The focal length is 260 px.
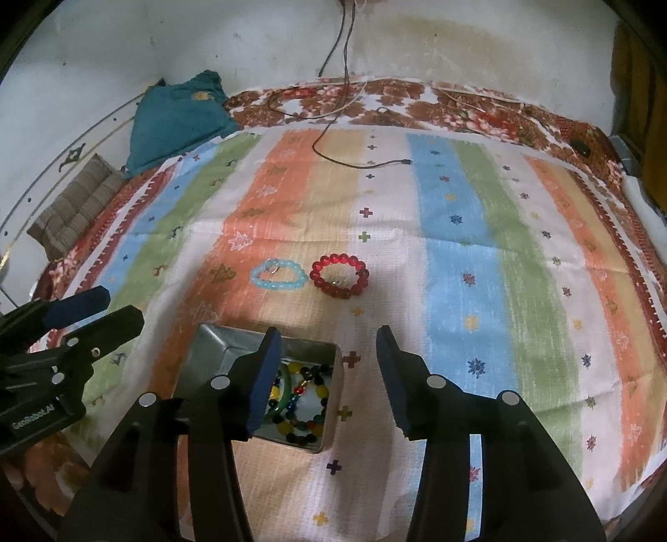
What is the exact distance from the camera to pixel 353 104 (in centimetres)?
68.3

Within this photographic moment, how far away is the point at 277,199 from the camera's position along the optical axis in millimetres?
432

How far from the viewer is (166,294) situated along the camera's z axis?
1.058 ft

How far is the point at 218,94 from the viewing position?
2.636ft

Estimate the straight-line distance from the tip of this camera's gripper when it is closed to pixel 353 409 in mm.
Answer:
136

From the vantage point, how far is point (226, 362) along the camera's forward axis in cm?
25.3

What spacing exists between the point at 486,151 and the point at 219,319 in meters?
0.681

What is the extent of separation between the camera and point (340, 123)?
0.622m

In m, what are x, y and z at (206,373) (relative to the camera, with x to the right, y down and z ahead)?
(-0.130, 0.104, 0.227)

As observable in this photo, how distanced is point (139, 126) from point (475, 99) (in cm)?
122.6

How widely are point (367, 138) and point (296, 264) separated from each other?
393 mm

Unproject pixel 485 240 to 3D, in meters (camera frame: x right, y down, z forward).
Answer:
(0.226, -0.047, 0.330)

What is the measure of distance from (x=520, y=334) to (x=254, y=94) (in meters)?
1.093

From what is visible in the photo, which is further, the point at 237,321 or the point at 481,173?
the point at 481,173

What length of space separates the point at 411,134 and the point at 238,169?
16.84 inches

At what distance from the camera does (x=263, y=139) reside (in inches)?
23.53

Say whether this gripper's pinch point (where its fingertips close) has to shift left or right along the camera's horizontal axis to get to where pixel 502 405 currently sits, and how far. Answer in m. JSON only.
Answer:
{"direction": "right", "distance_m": 0.051}

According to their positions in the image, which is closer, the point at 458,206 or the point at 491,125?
the point at 458,206

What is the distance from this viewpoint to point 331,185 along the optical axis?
0.441 m

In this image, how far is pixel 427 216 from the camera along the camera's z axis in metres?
0.374

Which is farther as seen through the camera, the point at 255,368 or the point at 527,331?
the point at 527,331

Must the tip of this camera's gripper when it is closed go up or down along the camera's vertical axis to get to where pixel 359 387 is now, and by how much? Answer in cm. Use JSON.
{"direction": "down", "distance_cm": 7.8}

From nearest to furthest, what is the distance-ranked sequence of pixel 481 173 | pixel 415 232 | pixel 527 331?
1. pixel 527 331
2. pixel 415 232
3. pixel 481 173

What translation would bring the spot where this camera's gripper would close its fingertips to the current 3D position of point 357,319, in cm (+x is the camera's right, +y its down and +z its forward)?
(2.6, 1.6, 15.7)

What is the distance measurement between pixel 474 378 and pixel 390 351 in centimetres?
19.8

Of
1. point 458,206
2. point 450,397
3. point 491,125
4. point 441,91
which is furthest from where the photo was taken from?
point 441,91

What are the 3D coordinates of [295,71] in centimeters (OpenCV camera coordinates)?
(-14.5, -78.3, 76.7)
